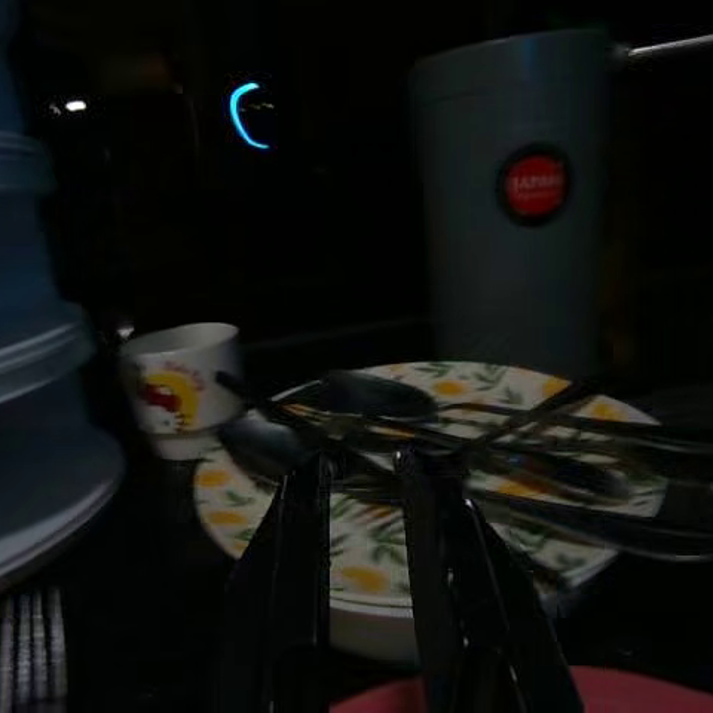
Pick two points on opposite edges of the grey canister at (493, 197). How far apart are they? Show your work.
True size ≈ 10.8 cm
Edges: (425, 194), (600, 203)
Size in the image = √((600 - 425)² + (203 - 194)²) = 175 px
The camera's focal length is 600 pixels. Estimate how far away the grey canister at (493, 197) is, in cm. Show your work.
Depth = focal length · true size / size in the image = 600 · 10.8 / 175 = 37.0 cm
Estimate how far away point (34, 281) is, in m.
0.393
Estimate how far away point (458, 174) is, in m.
0.367
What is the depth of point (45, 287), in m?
0.399
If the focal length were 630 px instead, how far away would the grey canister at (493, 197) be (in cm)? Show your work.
Depth = focal length · true size / size in the image = 630 · 10.8 / 175 = 38.9 cm
